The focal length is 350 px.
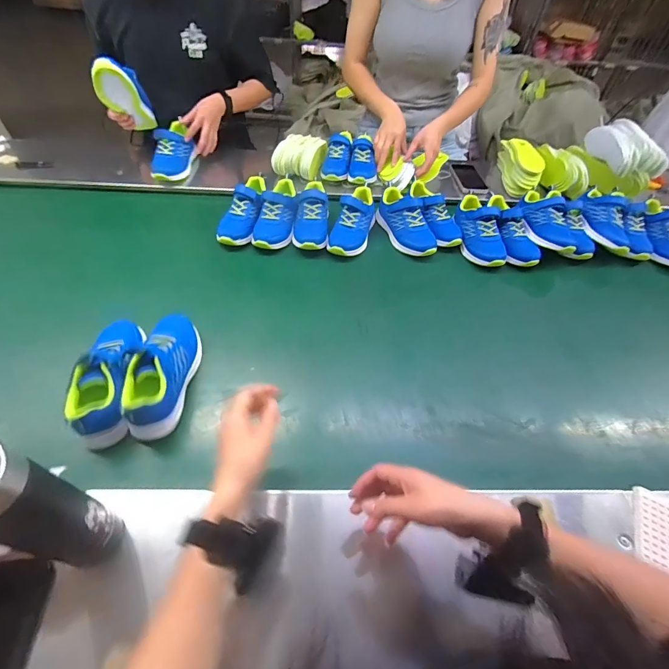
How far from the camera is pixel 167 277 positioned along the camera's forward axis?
29.78 inches

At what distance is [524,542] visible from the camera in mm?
317

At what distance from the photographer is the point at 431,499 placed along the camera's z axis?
1.152ft

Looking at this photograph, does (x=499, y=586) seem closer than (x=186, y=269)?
Yes

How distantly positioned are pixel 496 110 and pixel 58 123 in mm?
2359

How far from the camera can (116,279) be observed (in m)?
0.734

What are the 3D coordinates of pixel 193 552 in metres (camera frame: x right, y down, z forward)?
(-0.125, 0.193, 0.308)

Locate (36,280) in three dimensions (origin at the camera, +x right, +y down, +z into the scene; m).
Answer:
(-0.601, -0.110, 0.702)

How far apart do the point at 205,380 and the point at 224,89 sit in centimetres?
86.7

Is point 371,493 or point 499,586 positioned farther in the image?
point 371,493

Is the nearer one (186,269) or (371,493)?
(371,493)

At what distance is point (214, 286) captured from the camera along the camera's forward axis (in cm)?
75.5

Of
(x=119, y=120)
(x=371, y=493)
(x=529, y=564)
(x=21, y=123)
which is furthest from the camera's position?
(x=21, y=123)

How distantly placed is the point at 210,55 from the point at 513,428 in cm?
116.2

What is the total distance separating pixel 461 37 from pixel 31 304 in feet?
3.859

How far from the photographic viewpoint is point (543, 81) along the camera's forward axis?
188.1 centimetres

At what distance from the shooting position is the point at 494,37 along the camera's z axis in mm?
885

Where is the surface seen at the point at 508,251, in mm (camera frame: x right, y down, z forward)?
(406, -194, 810)

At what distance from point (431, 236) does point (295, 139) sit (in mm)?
519

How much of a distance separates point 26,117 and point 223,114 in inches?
74.80

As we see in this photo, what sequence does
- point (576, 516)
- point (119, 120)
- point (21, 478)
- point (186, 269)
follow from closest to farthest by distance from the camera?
point (21, 478) < point (576, 516) < point (186, 269) < point (119, 120)

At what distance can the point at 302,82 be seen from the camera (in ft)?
7.826

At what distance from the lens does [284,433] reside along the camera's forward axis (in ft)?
1.822
